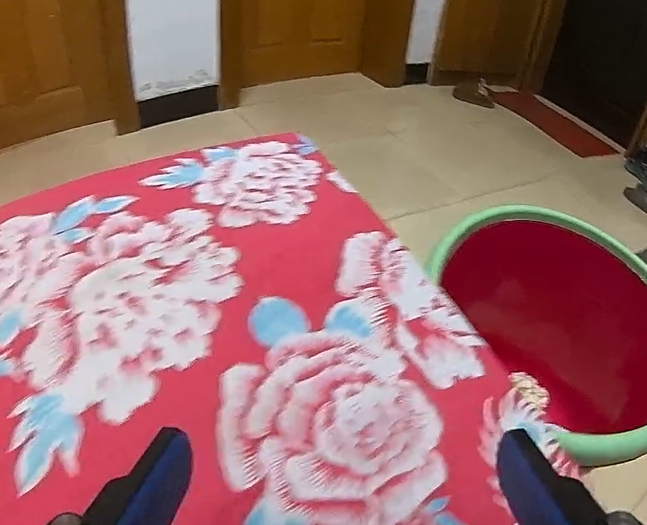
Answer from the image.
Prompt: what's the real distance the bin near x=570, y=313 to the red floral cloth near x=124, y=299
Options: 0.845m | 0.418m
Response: 0.418m

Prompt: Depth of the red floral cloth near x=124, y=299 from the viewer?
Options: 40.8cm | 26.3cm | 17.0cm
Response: 26.3cm

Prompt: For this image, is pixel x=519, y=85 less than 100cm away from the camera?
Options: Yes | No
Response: No

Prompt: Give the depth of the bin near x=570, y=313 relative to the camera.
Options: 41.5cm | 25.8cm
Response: 41.5cm

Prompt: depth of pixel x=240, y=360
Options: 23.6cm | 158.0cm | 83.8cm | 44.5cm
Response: 23.6cm

